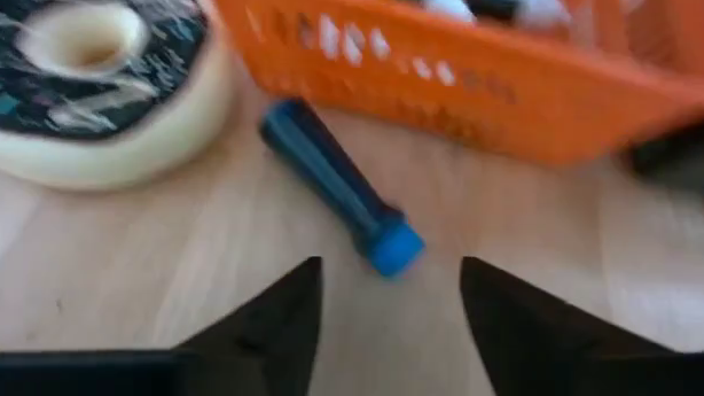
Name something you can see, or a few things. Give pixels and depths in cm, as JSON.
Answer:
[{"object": "blue marker", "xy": [343, 186], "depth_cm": 11.2}, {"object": "orange basket", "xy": [479, 74], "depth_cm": 10.2}]

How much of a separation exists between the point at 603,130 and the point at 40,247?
0.561 feet

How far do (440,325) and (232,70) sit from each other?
0.11m

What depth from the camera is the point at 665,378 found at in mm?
43

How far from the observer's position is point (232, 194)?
12.4cm

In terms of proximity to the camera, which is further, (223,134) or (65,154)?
(223,134)

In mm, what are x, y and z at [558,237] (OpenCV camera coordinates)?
(76, 14, 135)

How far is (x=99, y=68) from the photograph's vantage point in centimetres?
10.5

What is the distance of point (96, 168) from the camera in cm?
10.4

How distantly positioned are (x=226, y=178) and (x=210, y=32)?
4.6 centimetres

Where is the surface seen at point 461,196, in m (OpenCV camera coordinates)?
(0.040, 0.000, 0.136)

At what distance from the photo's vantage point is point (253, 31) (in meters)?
0.11

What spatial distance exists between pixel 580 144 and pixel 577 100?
0.080ft

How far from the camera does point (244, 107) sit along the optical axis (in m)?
0.14

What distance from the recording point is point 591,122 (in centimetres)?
10.8

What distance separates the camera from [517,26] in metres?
0.16

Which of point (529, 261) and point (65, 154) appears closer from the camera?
point (65, 154)
